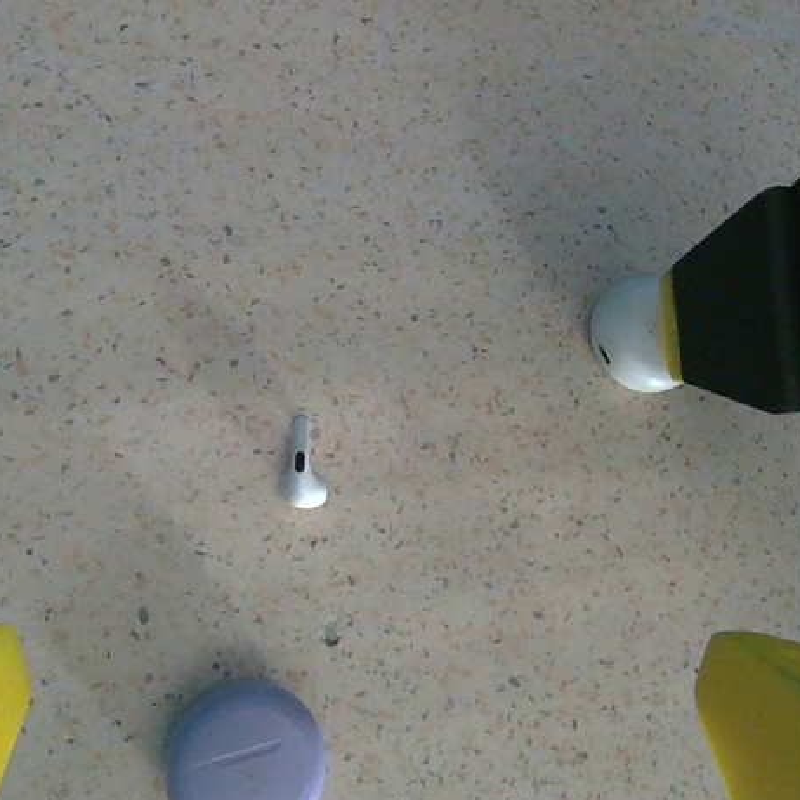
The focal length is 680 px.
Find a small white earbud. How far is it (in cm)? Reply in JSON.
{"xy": [302, 486], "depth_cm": 23.2}
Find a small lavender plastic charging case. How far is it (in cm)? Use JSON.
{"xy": [243, 759], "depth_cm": 20.1}
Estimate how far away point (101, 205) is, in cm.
24.5
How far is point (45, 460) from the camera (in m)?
0.223
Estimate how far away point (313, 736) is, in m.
0.211
